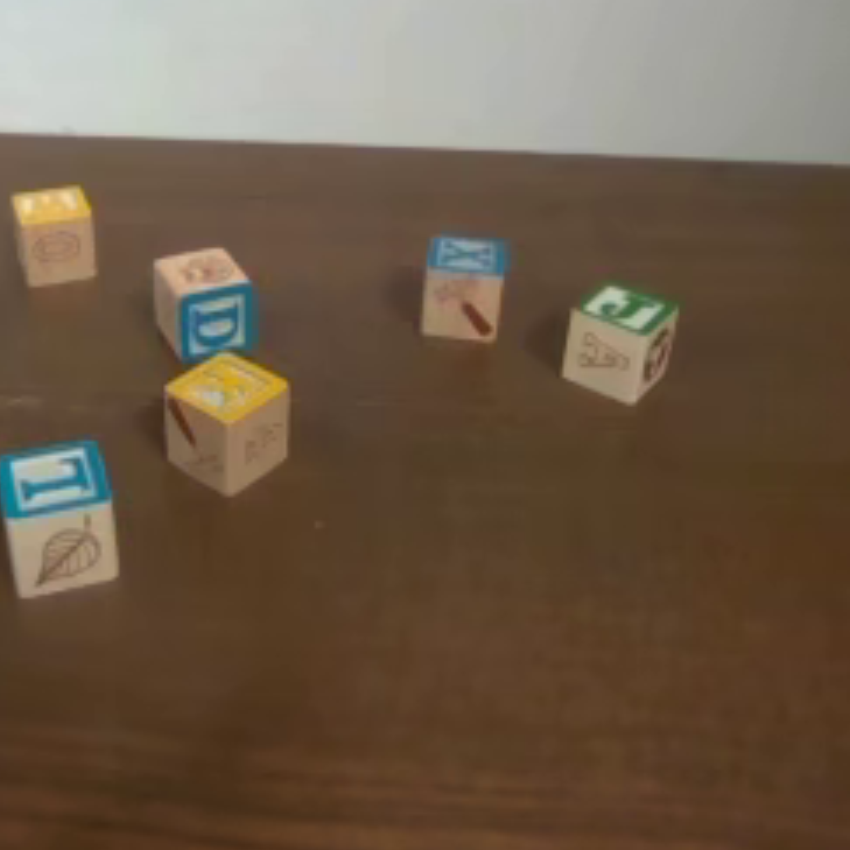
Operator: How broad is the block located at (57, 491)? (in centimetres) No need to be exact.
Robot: About 3 cm, judging by the image.
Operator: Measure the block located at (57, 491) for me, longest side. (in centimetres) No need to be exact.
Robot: around 4 cm
